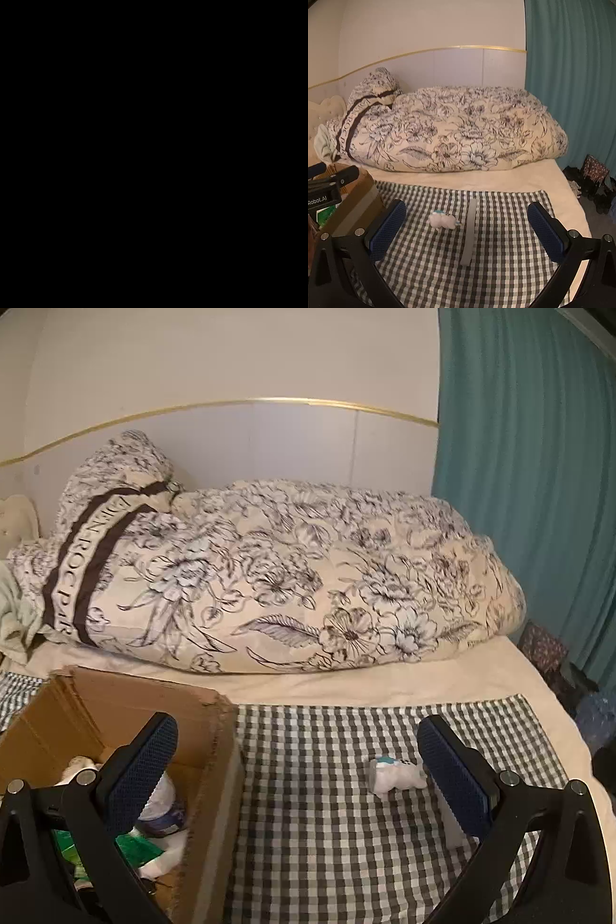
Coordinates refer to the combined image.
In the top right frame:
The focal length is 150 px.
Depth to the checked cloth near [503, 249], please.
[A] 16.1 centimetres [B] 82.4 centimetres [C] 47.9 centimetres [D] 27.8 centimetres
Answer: [D]
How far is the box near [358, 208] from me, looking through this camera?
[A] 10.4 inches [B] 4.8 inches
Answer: [A]
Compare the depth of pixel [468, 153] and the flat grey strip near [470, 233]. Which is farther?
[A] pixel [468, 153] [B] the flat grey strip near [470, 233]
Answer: [A]
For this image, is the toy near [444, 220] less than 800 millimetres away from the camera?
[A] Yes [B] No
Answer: [A]
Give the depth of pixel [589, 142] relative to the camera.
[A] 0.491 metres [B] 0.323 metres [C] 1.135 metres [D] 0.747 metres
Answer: [C]
